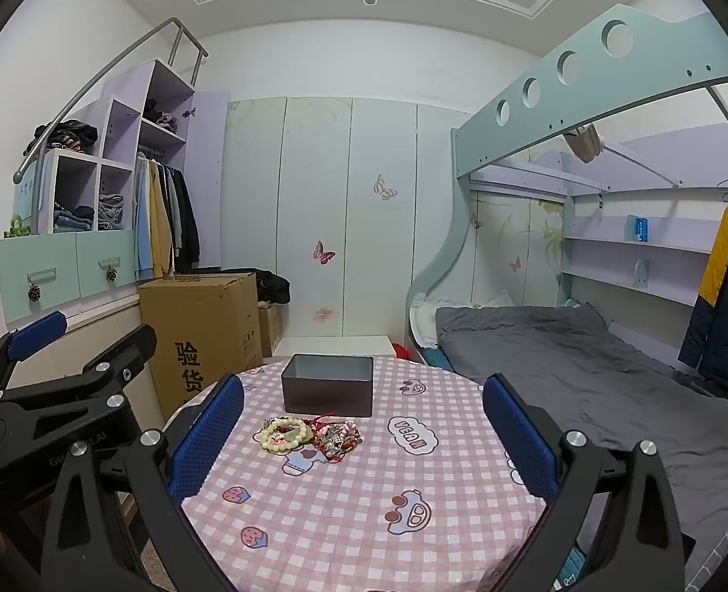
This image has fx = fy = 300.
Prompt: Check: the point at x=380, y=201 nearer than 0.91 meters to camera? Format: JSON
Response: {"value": false}

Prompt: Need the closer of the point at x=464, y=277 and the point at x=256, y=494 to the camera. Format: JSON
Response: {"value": "point at x=256, y=494"}

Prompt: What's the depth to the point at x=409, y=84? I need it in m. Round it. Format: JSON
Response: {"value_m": 1.5}

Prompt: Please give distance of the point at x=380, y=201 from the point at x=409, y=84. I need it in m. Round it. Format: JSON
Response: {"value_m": 0.8}

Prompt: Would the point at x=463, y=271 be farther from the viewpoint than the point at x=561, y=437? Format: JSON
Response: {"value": true}

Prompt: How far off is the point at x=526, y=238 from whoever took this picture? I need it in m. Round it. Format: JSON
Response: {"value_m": 1.7}

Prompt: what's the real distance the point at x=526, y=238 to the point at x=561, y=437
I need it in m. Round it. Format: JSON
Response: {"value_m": 2.0}

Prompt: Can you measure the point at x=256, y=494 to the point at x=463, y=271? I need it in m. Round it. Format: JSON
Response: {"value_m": 1.7}

